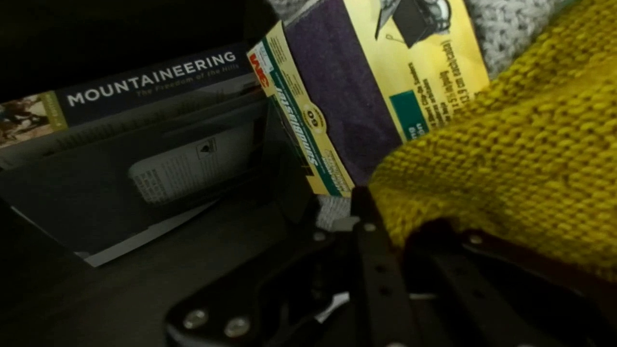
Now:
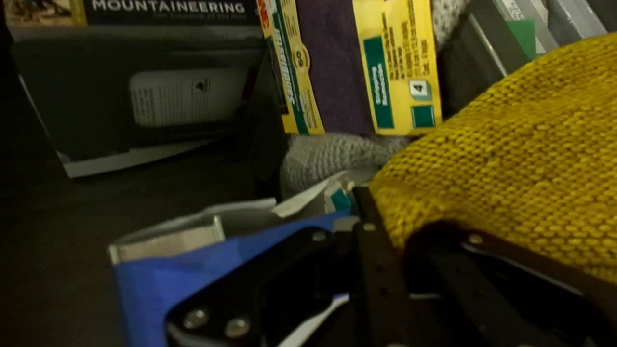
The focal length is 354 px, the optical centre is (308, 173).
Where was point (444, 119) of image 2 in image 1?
hidden
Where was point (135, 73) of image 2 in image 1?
[133, 163]
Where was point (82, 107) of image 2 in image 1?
[86, 208]
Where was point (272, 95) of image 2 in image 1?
[286, 144]
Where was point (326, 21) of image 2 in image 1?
[336, 77]
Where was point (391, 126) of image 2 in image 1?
hidden
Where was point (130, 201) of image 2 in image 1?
[161, 276]
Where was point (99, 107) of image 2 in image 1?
[104, 203]
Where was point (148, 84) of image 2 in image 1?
[149, 166]
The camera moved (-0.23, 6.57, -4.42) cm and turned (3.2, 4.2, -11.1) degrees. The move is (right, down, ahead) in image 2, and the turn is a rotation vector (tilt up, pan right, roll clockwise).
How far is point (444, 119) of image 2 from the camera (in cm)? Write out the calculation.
In image 1: hidden, so can't triangulate
Estimated depth ≈ 20.7 cm
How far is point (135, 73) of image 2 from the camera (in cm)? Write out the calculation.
In image 1: (133, 163)
Lens distortion: small
With the camera's turn undone = (133, 163) rotated by (-3.2, -4.2, 11.1) degrees = (104, 145)
Shift in y = 145 - 73 = 72 px
Pixels from centre = 145 - 173 = -28 px
Depth = (focal length · move down - pixels from centre · move ahead) / shift = (354 · 6.57 - (-28) · (-4.42)) / 72 = (2325.78 - 123.76) / 72 = 2202.02 / 72 = 30.6 cm
